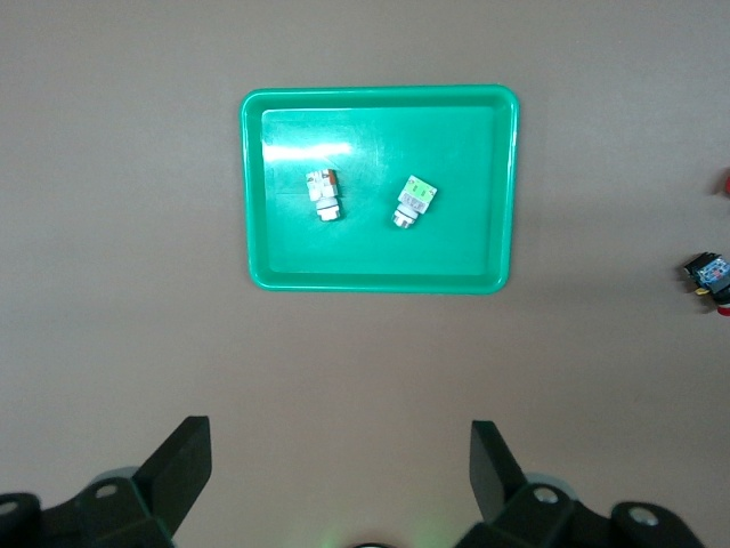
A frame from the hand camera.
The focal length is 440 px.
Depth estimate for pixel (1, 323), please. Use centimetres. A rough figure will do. 66 cm
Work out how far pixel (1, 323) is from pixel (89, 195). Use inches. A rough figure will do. 10 in
